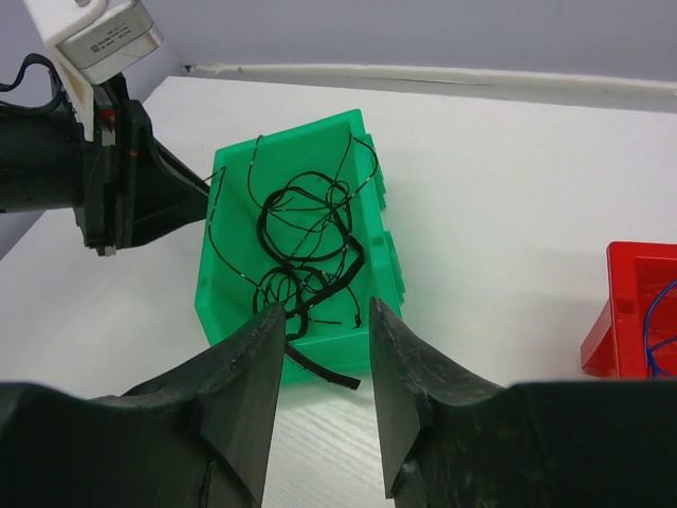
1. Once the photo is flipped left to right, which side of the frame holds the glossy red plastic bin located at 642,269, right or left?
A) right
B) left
B
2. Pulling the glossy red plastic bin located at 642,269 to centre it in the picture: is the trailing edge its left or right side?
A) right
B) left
A
